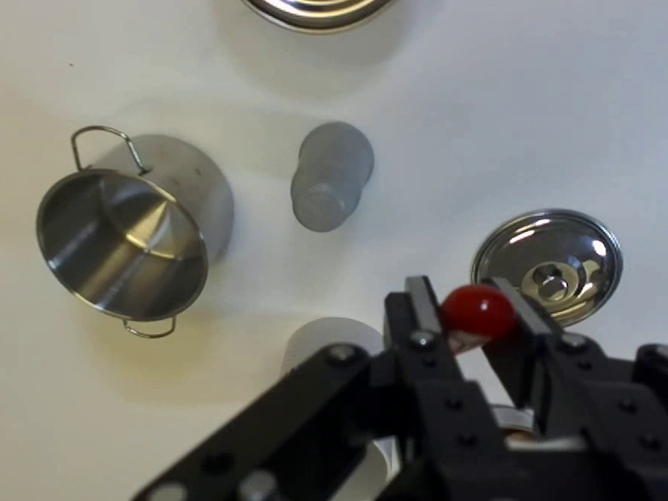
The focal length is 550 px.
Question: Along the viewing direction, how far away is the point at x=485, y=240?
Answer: Around 0.355 meters.

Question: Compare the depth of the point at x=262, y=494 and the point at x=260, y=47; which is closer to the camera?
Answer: It looks like the point at x=262, y=494 is nearer.

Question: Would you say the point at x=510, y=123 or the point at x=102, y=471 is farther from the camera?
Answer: The farther one is the point at x=102, y=471.

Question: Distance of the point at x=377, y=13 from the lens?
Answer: Maybe 0.281 meters.

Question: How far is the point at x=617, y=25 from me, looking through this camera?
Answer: Estimated at 0.288 meters.

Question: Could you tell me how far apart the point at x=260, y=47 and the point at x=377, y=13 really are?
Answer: The distance is about 0.073 meters.

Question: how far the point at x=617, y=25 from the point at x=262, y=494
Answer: About 0.303 meters apart.

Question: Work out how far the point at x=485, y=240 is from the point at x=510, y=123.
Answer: I get 0.077 meters.

